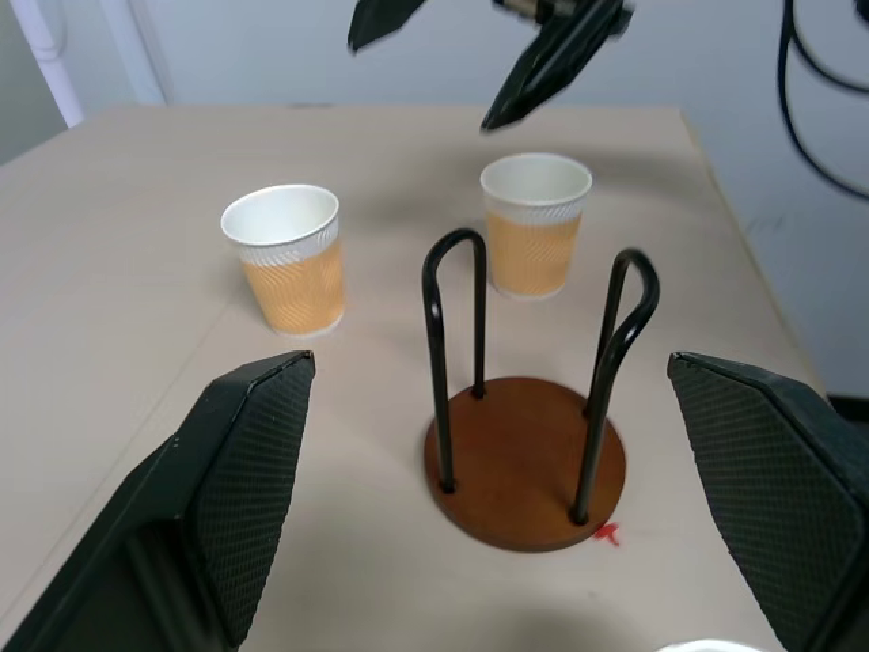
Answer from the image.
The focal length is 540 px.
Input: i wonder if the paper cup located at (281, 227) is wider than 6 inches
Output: No
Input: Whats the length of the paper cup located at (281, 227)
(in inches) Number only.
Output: 4.1
